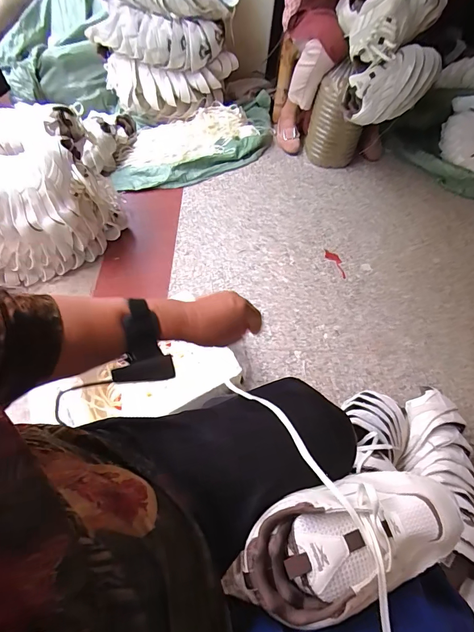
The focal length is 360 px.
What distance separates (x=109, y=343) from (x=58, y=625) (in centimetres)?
25.3

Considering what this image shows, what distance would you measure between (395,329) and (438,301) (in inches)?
7.36

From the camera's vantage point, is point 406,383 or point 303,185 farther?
point 303,185

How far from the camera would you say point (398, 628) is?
1.136 ft

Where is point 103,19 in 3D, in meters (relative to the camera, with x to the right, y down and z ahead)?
(-0.513, -1.141, 1.372)

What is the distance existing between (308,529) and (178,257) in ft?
3.011

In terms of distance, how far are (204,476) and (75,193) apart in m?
0.854

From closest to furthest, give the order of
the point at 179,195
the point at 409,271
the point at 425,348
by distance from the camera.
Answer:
the point at 425,348 → the point at 409,271 → the point at 179,195

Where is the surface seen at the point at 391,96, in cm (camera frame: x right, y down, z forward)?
(46.2, -65.3, 106.2)

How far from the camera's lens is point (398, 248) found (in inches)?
47.67

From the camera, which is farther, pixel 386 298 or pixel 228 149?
pixel 228 149

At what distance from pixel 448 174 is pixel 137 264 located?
1.199m

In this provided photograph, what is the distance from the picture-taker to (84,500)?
28.1 cm

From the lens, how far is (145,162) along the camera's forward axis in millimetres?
1374

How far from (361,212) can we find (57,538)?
1.322 metres

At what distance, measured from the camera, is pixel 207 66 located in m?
1.308

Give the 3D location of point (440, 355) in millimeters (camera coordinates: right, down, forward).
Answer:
(573, 111, 1005)

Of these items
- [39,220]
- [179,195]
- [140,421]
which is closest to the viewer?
[140,421]

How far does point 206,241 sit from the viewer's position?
1179mm

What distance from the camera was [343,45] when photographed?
1.113m

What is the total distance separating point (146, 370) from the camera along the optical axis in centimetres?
40.9

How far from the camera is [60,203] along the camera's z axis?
0.933 metres

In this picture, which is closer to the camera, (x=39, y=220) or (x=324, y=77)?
(x=39, y=220)
